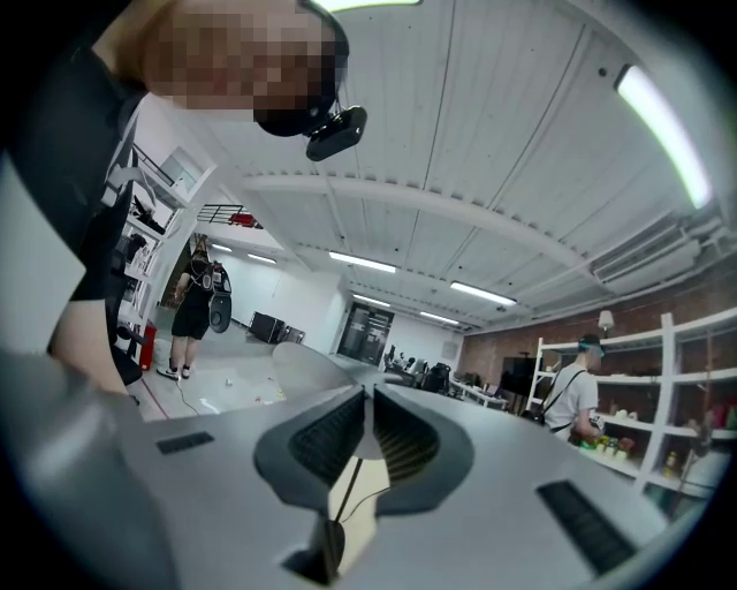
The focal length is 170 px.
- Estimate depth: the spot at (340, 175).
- It's about 178 cm away.
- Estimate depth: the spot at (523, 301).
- It's about 307 cm away.
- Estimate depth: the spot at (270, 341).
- It's about 436 cm away.
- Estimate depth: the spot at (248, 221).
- It's about 461 cm away.
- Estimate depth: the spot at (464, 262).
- It's about 266 cm away.
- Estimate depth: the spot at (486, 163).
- It's about 110 cm away.
